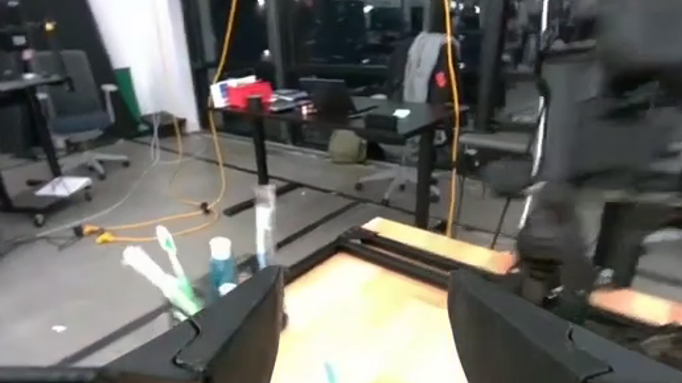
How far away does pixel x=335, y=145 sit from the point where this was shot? 4.060 m
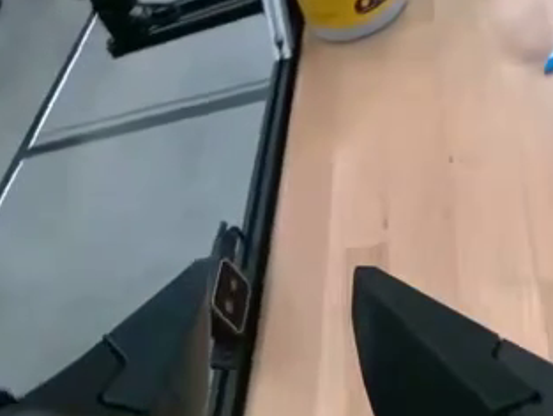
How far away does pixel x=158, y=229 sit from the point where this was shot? 1.866 m
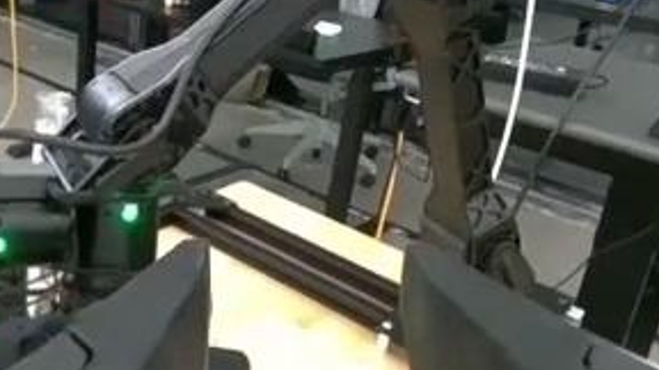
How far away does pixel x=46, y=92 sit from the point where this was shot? 3.715 m
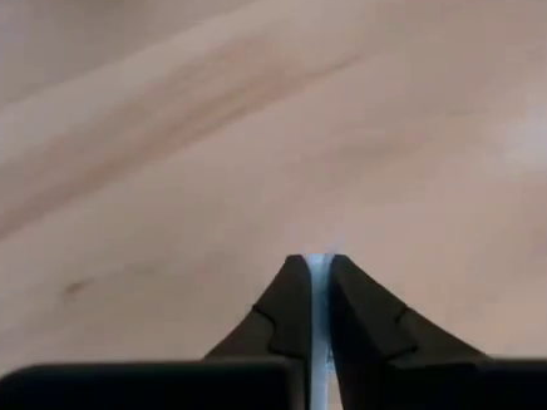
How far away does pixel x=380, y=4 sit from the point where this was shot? 0.212 m
